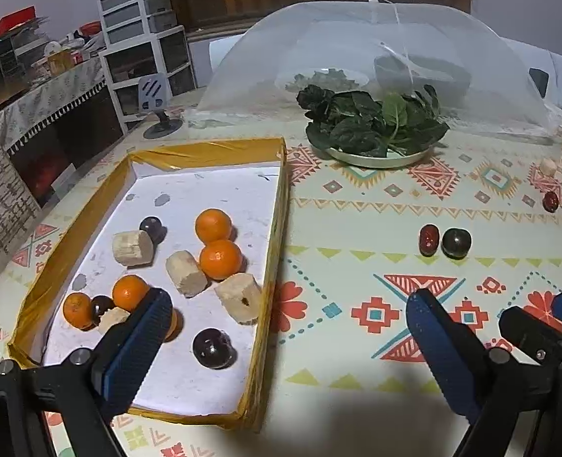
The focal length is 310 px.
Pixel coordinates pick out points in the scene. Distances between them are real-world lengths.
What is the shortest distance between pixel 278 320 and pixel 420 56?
468mm

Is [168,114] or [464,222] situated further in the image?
[168,114]

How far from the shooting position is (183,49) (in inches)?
52.70

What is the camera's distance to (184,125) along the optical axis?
0.540 metres

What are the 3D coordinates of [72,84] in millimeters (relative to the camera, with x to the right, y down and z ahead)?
(-1017, -666, 1097)

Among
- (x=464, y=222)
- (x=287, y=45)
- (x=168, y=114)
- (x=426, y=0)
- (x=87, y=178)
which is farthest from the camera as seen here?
(x=426, y=0)

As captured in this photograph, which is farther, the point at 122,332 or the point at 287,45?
the point at 287,45

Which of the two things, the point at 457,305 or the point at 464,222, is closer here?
the point at 457,305

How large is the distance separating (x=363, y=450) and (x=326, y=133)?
360 mm

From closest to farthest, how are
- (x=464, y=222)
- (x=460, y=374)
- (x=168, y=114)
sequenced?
(x=460, y=374)
(x=464, y=222)
(x=168, y=114)

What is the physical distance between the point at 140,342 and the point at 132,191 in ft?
1.153

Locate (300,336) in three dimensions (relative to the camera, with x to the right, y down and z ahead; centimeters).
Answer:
(1.4, 8.1, 22.0)

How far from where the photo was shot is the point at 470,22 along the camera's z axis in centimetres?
37.7

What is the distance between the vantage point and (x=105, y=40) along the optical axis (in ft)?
3.832

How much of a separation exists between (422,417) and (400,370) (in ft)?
0.129

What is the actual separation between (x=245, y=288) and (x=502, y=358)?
0.576ft

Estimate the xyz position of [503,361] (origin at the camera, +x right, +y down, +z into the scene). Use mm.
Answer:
(60, 38, 61)

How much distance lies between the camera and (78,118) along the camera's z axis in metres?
1.441

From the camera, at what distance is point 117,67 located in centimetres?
126.1

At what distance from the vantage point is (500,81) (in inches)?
14.76

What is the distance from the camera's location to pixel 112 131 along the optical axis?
147.2 cm

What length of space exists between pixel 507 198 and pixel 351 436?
1.027 ft

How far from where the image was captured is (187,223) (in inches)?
12.76
